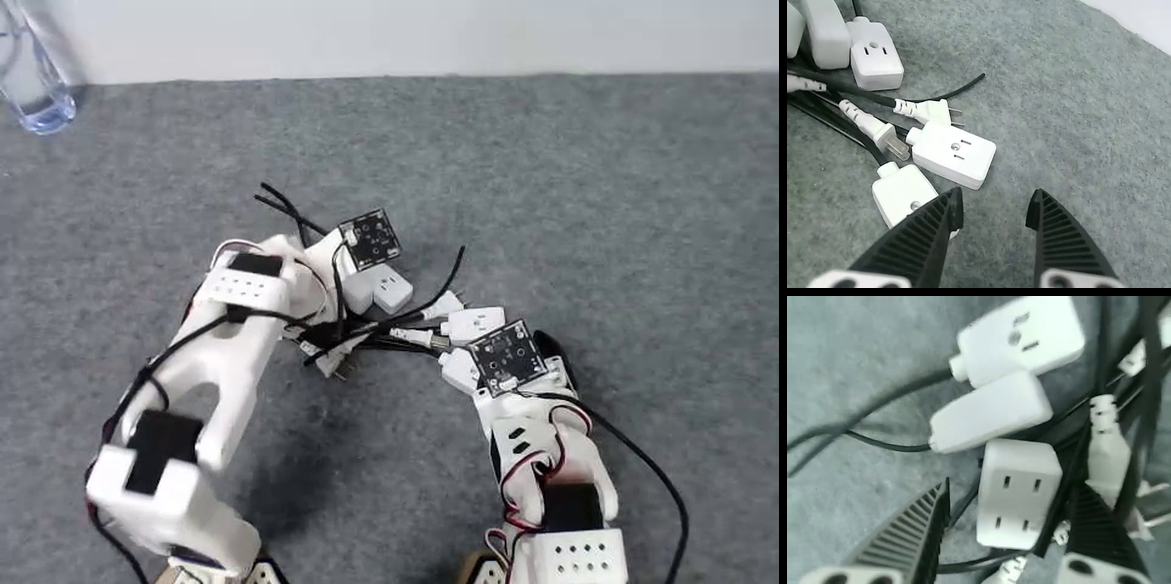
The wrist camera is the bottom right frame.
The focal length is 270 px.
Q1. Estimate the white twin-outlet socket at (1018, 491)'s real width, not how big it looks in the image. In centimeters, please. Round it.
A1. I'd put it at 3 cm.

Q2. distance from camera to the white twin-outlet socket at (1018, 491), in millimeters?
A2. Approximately 116 mm.

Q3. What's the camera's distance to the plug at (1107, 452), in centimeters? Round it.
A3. 11 cm from the camera.

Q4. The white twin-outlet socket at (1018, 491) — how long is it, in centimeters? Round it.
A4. It's about 5 cm long.

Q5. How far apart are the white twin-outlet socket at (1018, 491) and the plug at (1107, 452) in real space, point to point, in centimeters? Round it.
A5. Around 4 cm, point to point.

